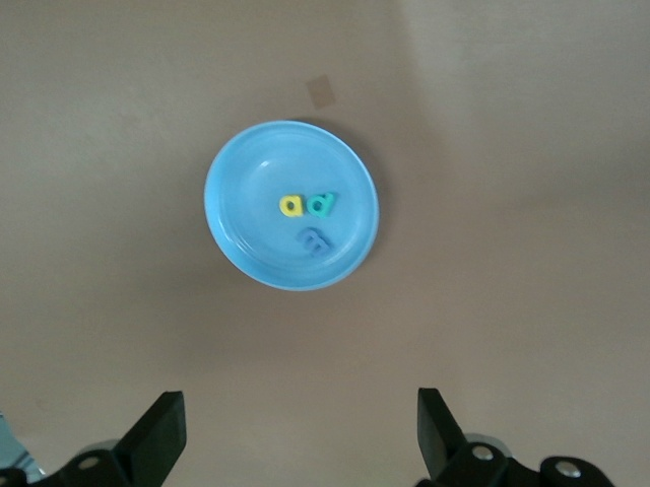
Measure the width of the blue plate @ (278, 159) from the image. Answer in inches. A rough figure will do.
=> approx. 8 in
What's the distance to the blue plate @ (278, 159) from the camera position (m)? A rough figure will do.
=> approx. 0.44 m
